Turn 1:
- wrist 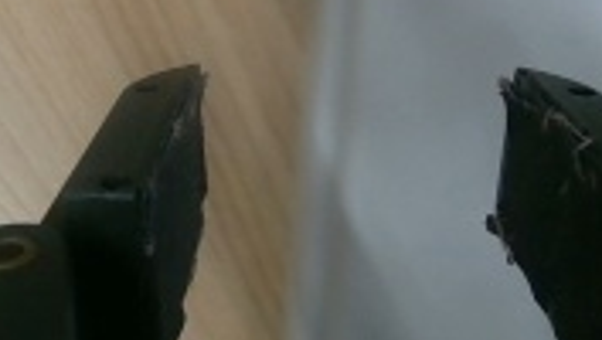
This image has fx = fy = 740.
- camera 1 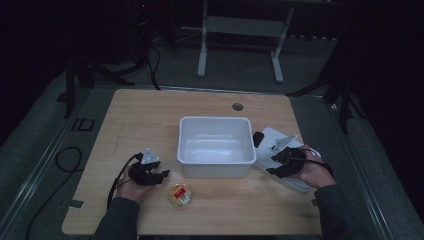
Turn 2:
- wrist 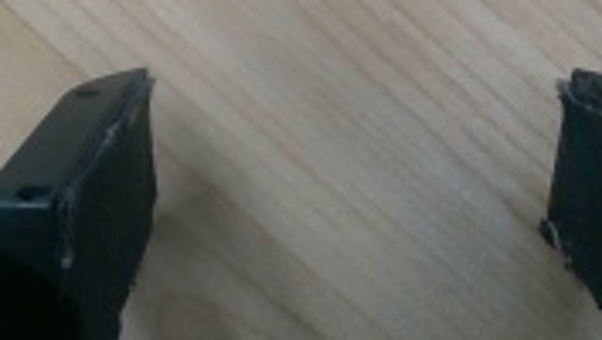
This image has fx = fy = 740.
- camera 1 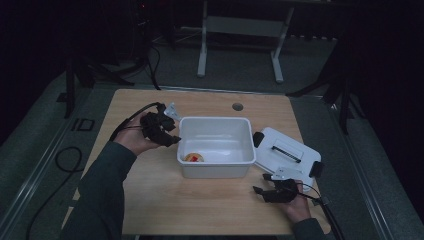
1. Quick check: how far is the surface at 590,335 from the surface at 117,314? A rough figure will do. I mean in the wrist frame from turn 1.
5 centimeters
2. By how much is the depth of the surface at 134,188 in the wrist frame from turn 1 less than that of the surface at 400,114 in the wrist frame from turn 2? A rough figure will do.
4 centimeters
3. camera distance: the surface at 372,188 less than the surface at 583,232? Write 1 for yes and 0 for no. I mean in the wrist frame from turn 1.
0
